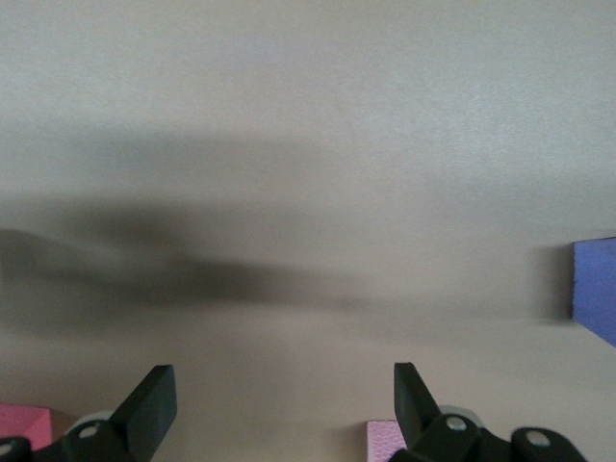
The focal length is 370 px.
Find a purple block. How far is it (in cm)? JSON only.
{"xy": [595, 255], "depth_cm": 23.5}
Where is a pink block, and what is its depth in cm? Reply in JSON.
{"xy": [386, 440], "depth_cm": 26.9}
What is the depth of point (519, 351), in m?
0.271
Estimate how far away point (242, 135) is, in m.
0.236
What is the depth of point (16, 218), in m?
0.253
